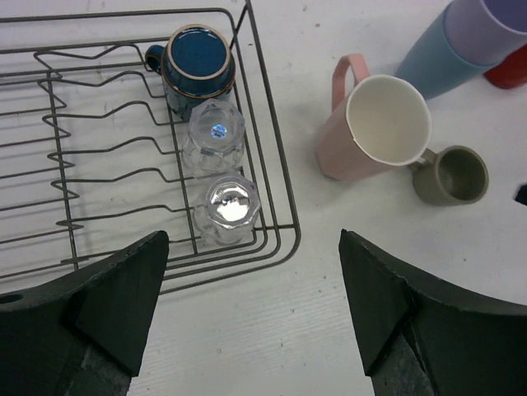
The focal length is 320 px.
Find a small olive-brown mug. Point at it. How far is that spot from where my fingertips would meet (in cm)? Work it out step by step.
Where the fingertips would meet: pixel (250, 253), depth ≈ 14.8 cm
Small olive-brown mug: pixel (450, 177), depth ≈ 39.1 cm
Forward = object depth − fingertip depth = 39.1 − 14.8 = 24.3 cm
Right of the fingertips ≈ 23.2 cm
Down from the fingertips ≈ -5.2 cm
Distance = √(forward² + right² + down²) = √(24.3² + 23.2² + (-5.2)²) = 34.0 cm
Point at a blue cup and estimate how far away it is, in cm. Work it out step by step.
Position in the image: (196, 68)
Opposite edges: (163, 86), (230, 49)
Apparent size = √((230 − 163)² + (86 − 49)²) = 77 px
Real size ≈ 6.7 cm
Distance from the camera = focal length × real size / apparent size = 320 × 6.7 / 77 = 27.8 cm
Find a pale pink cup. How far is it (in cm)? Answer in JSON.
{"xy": [375, 132], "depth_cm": 32.2}
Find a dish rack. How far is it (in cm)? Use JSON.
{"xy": [94, 179], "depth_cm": 32.8}
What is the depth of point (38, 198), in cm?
31.6
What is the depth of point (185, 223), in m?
0.339
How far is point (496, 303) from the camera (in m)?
0.069
